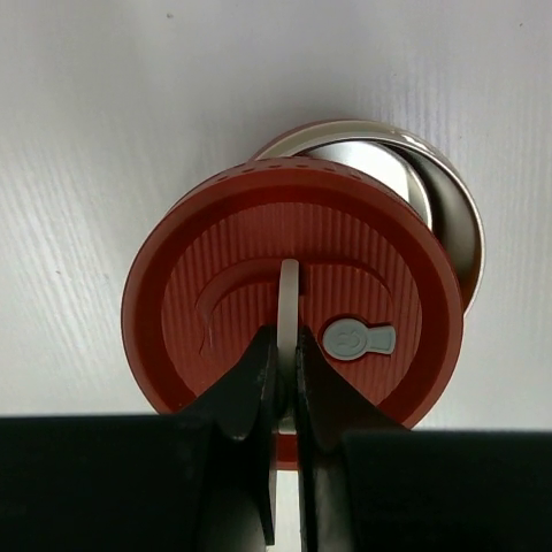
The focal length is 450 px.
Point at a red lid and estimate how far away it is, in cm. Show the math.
Pixel: (200, 293)
Endpoints: (128, 279), (460, 298)
Span in the image = √((460 − 128)² + (298 − 279)²) = 333 px
Real span ≈ 10.5 cm
Distance from the camera = focal length × real span ÷ span in the image = 450 × 10.5 ÷ 333 = 14.2 cm
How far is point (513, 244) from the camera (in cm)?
24.0
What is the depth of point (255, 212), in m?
0.138
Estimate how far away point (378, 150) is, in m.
0.197
